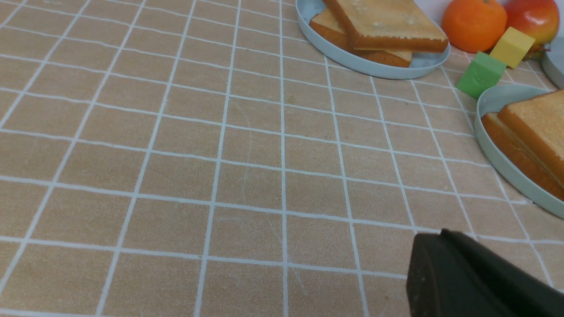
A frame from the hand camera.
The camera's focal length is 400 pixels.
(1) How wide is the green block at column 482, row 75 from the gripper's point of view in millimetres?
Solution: approx. 35 millimeters
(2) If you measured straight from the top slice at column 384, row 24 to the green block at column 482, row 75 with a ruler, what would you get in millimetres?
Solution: approx. 122 millimeters
